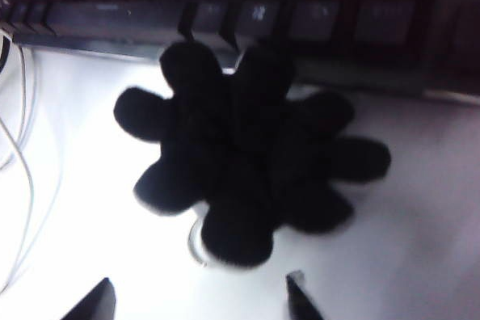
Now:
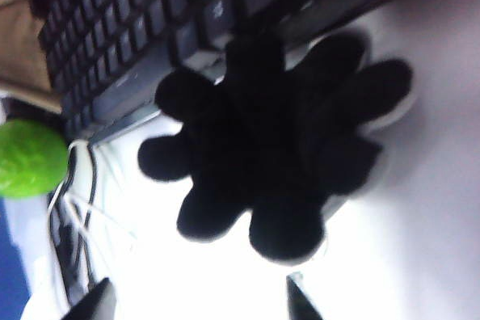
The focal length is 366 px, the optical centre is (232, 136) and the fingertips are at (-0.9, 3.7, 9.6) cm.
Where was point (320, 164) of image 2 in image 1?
[292, 197]
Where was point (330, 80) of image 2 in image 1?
[319, 129]
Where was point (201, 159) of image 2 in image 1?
[183, 136]
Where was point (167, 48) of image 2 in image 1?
[183, 10]
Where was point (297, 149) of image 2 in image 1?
[272, 172]
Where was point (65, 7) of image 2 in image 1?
out of view
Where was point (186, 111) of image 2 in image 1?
[186, 84]
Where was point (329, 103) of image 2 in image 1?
[315, 149]
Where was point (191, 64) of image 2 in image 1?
[202, 41]
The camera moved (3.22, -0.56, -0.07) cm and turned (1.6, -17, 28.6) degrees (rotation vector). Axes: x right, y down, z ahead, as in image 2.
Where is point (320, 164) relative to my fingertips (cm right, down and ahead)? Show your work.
In image 1: (292, 197)
Lens distortion: small
With the camera's turn undone = (292, 197) rotated by (-1.6, 17, -28.6) degrees = (437, 145)
Shift in x = 437 - 320 = 117 px
Pixels from centre = 437 - 232 = 205 px
Depth = (focal length · move right - pixels from centre · move ahead) / shift = (366 · 3.22 - 205 · (-0.07)) / 117 = (1178.52 - (-14.35)) / 117 = 1192.87 / 117 = 10.2 cm
Right of the camera = (x - centre x) · depth / focal length = (320 - 232) · 10.2 / 366 = 2.5 cm
Down from the camera = (y - centre y) · depth / focal length = (164 - 136) · 10.2 / 366 = 0.8 cm
From the fingertips = (right, down, depth) - fingertips = (2.5, 0.8, 10.2) - (-0.9, 3.7, 9.6) = (3.4, -2.9, 0.6) cm
Is that point where the fingertips would close? no
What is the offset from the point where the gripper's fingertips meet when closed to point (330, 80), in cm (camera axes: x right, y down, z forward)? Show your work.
In image 1: (319, 129)
Lens distortion: small
With the camera's turn undone = (319, 129) rotated by (-1.6, 17, -28.6) degrees = (427, 64)
Shift in x = 427 - 330 = 97 px
Pixels from centre = 427 - 232 = 195 px
Depth = (focal length · move right - pixels from centre · move ahead) / shift = (366 · 3.22 - 195 · (-0.07)) / 97 = (1178.52 - (-13.65)) / 97 = 1192.17 / 97 = 12.3 cm
Right of the camera = (x - centre x) · depth / focal length = (330 - 232) · 12.3 / 366 = 3.3 cm
Down from the camera = (y - centre y) · depth / focal length = (80 - 136) · 12.3 / 366 = -1.9 cm
From the fingertips = (right, down, depth) - fingertips = (3.3, -1.9, 12.3) - (-0.9, 3.7, 9.6) = (4.2, -5.6, 2.7) cm
Is that point where the fingertips would close? no
